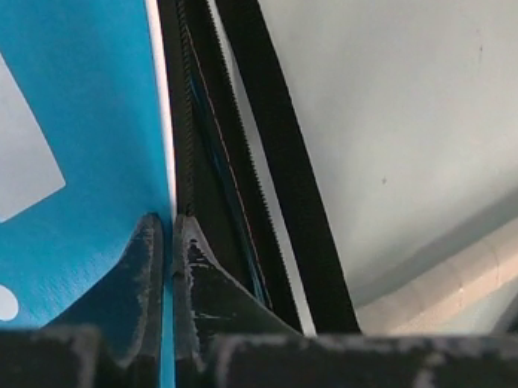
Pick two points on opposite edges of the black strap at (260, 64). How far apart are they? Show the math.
Actual span ≈ 1.9 cm
Edge pixels: (240, 71), (277, 59)
Span in pixels = √((277 - 240)² + (71 - 59)²) = 39 px
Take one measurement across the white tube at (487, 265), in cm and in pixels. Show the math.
Actual span ≈ 2.5 cm
Edge pixels: (474, 243), (499, 285)
Span in pixels = √((499 - 474)² + (285 - 243)²) = 49 px
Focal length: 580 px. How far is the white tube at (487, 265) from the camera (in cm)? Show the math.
Distance = focal length × actual span / span in pixels = 580 × 2.5 / 49 = 29.6 cm
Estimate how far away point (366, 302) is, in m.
0.31
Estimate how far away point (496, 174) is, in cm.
32.2
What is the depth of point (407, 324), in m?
0.29
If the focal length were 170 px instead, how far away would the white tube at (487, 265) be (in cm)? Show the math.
Distance = focal length × actual span / span in pixels = 170 × 2.5 / 49 = 8.7 cm
